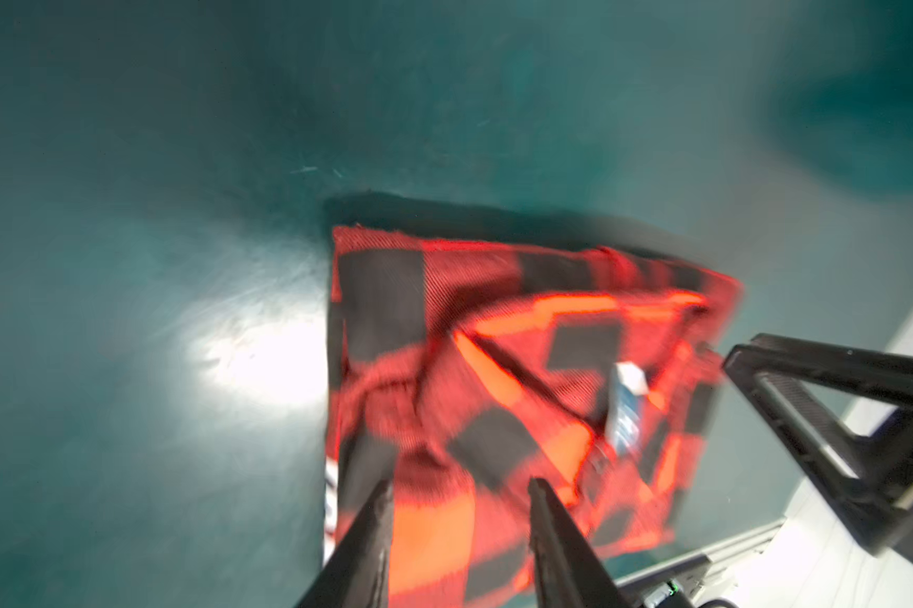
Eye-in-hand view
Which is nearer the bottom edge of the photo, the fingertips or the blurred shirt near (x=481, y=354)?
the fingertips
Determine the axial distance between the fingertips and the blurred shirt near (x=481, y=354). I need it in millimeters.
approx. 58 mm
